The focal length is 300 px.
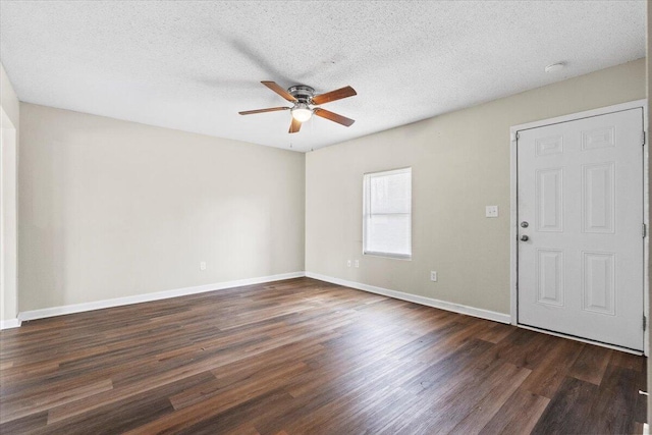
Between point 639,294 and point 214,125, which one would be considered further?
point 214,125

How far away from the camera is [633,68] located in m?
2.58

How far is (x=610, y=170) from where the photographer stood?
2.67 metres

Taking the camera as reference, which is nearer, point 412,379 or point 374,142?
point 412,379

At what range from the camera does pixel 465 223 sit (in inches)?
145

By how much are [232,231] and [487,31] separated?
4.38m

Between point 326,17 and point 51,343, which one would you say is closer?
point 326,17

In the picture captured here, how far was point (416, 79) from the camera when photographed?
115 inches

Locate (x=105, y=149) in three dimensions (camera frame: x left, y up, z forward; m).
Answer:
(2.94, 0.91, 3.99)

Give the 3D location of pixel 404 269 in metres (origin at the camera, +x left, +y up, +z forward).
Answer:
(-1.15, -0.76, 4.35)

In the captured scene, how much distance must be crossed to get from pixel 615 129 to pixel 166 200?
529 cm

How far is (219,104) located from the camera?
3.56 meters

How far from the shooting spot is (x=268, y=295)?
4.53m

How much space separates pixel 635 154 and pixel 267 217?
4.86 metres

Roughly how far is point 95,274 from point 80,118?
6.62 ft

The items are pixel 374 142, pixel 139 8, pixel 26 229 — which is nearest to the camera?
pixel 139 8

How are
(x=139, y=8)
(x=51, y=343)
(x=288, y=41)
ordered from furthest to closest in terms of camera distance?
(x=51, y=343) → (x=288, y=41) → (x=139, y=8)

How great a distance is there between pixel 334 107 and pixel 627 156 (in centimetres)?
282

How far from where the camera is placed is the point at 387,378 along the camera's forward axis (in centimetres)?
219

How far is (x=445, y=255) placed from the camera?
3873mm

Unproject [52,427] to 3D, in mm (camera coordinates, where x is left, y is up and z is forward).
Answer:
(1525, -1170, 1665)

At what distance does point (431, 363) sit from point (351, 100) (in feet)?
9.03

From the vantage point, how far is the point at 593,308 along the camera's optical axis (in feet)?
9.05
